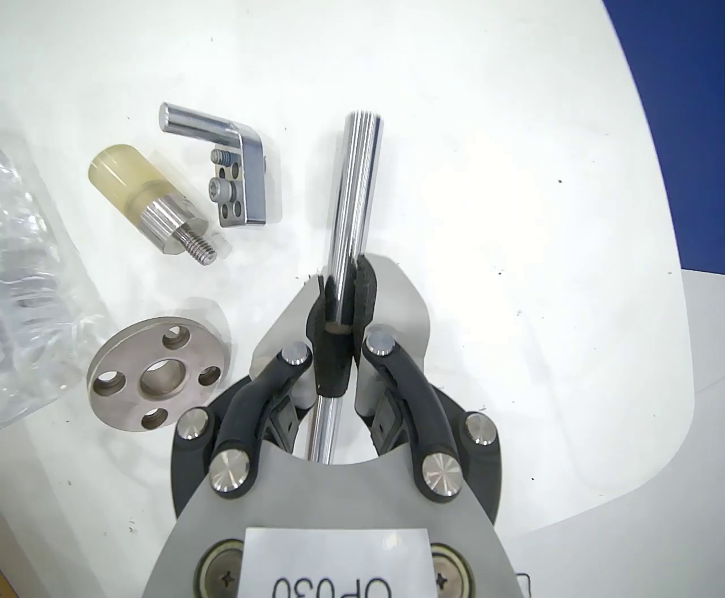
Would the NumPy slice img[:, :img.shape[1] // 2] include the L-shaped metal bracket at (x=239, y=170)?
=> yes
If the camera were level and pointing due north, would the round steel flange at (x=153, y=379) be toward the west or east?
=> west
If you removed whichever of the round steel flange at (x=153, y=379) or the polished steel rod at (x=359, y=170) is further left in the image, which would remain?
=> the polished steel rod
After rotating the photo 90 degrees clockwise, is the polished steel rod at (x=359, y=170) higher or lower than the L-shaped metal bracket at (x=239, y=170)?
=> lower
